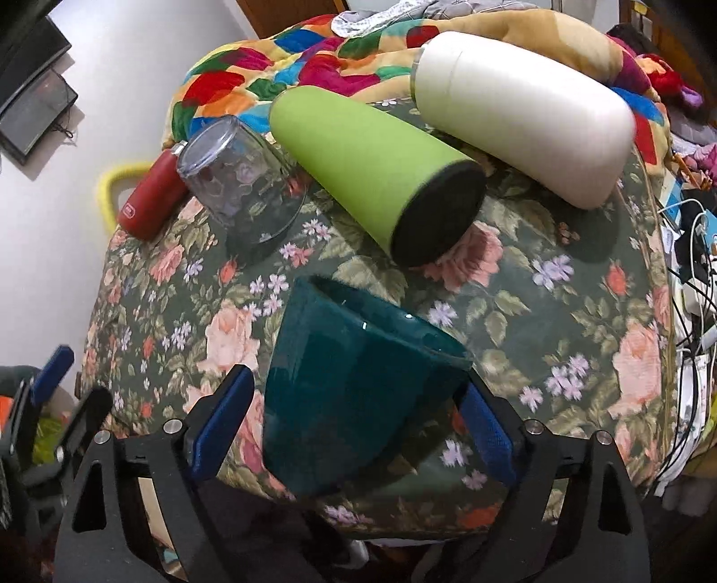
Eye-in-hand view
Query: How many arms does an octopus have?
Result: An octopus has eight arms.
Query: The spot at pixel <215, 232> or the spot at pixel <321, 139>: which one is farther away from the camera? Answer in a sentence.
Result: The spot at pixel <215, 232> is further.
Query: Report the point-to-point distance between the dark teal cup at <354, 395> and the spot at pixel <215, 232>. (in cm) A rough figure will do. Tell me briefly.
Result: Close to 21 cm.
Query: Of the dark teal cup at <354, 395> and the spot at pixel <410, 287>, which one is farther from the camera? Answer in a sentence.
Result: The farther one is the spot at pixel <410, 287>.
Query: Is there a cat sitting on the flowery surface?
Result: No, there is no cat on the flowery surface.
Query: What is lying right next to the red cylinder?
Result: A clear, see-through container is right next to the red cylinder.
Query: What's the camera's distance to the spot at pixel <490, 203>? (in cm) A rough figure will do. Answer in a sentence.
Result: The camera is 15 cm from the spot at pixel <490, 203>.
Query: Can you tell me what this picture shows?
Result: A gripper with blue pads is positioned around a cup on a floral surface, with a clear container, some cylindrical objects and a colorful blanket behind it.
